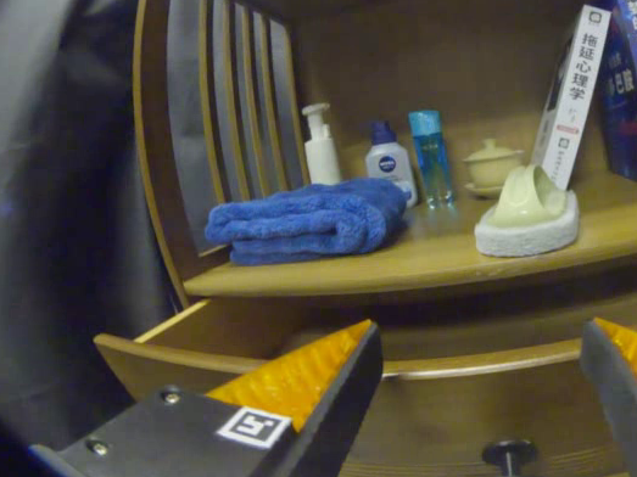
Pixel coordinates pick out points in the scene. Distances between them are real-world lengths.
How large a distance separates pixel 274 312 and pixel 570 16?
62.1 centimetres

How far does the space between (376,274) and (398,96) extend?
0.398m

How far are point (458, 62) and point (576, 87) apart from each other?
0.783 feet

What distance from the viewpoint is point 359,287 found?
28.1cm

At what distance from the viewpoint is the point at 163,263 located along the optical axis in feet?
2.582

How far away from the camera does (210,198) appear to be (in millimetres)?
798

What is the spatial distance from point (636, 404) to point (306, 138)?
59.0cm

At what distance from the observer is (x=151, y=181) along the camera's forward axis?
0.347m

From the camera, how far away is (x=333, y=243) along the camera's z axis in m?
0.344

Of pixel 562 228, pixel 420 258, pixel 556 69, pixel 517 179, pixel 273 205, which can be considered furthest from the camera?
pixel 556 69

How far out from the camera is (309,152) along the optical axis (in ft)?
1.813

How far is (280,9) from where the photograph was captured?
52.2 centimetres

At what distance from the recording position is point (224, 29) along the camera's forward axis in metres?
0.443

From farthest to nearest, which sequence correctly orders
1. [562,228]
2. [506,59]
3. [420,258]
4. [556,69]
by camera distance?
[506,59], [556,69], [420,258], [562,228]

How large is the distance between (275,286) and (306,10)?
0.491 m

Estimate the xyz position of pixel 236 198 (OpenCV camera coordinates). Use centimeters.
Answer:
(-10.2, -5.0, 48.5)

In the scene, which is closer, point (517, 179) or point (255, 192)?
point (517, 179)

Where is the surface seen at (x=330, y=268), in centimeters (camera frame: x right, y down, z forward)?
(0.9, 2.7, 32.8)

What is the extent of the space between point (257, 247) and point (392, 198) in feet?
0.473

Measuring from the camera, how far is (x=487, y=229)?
0.252 metres

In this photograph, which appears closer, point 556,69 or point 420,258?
point 420,258

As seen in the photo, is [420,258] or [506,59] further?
[506,59]

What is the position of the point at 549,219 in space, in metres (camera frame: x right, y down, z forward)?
(0.150, -0.011, 0.229)
